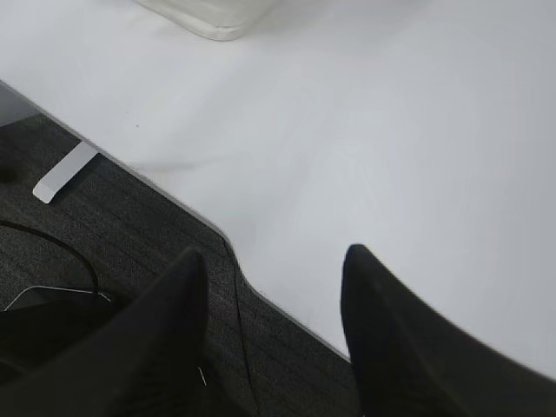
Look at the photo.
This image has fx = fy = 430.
**How far does the camera sit from pixel (495, 177), in inches? Reply in plain English.**
Judging by eye, pixel (495, 177) is 13.0 inches from the camera.

**Distance of pixel (456, 85) from the lens, in inches? Reply in plain English.**
The depth of pixel (456, 85) is 14.6 inches.

**the depth at pixel (129, 112), in inches? Reply in plain English.**
Seen from the camera, pixel (129, 112) lies at a depth of 14.4 inches.

**I'm wondering how far pixel (530, 234) is from pixel (129, 112). (in inches) Reply in plain English.**
The actual distance between pixel (129, 112) and pixel (530, 234) is close to 12.9 inches.

**Let me know the depth of pixel (59, 46). (in inches) Reply in plain English.**
The camera sees pixel (59, 46) at a depth of 15.8 inches.

